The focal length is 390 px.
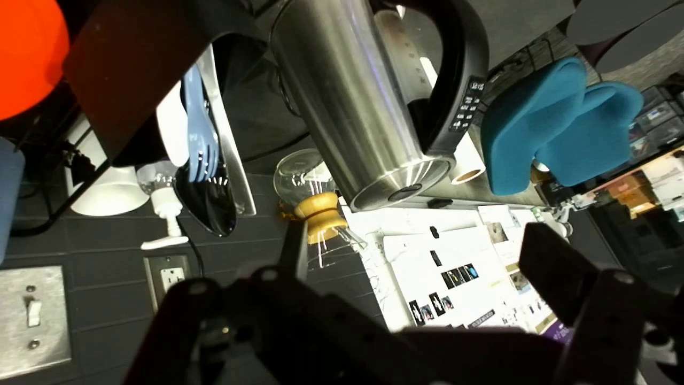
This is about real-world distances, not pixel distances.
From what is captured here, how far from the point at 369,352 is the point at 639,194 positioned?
5.84 meters

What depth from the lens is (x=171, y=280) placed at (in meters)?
0.56

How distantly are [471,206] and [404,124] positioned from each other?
195.1 centimetres

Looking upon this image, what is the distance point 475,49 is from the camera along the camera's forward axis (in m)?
0.32

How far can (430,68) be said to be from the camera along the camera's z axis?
39.1 cm

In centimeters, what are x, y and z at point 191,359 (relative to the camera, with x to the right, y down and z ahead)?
(-3.1, 3.5, 8.1)

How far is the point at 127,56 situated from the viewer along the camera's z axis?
0.880 feet

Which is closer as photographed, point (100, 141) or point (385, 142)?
point (100, 141)

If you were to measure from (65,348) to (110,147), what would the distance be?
0.29 meters

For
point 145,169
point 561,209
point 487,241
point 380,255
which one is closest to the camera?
point 145,169

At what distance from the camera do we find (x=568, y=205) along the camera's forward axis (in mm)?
4955

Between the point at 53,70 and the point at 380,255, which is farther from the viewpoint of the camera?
the point at 380,255

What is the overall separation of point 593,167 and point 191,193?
122.26 inches

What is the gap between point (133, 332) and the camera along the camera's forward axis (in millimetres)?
495

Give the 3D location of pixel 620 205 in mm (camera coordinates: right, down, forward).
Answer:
(3526, 167, 4986)

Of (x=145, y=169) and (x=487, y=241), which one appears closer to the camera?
(x=145, y=169)

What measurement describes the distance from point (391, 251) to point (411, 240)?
160mm

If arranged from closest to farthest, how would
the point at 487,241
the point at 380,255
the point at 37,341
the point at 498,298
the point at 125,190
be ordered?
the point at 37,341 < the point at 125,190 < the point at 380,255 < the point at 498,298 < the point at 487,241

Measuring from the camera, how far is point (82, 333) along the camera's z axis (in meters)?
0.46

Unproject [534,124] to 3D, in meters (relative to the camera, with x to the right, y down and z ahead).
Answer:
(1.195, -0.426, 2.449)

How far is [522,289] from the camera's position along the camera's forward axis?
6.996 ft

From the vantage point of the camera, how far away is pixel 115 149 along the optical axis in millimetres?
286

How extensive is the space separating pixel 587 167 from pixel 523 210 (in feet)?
1.77
